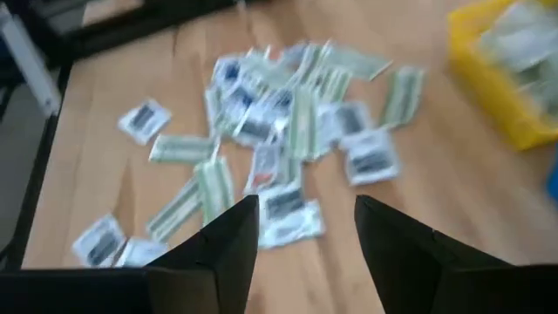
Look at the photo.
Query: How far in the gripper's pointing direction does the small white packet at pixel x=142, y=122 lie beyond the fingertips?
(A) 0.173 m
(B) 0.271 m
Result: B
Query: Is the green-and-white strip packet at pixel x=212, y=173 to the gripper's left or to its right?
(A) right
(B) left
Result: B
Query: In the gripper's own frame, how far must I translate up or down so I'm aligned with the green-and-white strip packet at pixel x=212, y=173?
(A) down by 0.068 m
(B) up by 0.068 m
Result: A
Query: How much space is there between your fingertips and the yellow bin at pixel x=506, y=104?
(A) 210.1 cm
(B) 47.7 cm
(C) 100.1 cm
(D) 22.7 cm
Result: D
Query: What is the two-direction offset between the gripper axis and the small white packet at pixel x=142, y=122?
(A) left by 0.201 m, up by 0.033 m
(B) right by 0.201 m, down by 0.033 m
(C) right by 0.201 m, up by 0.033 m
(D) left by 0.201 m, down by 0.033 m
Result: D
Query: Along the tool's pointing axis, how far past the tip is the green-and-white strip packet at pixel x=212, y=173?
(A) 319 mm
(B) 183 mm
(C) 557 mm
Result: B
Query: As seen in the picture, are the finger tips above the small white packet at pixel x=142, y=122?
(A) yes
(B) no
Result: B
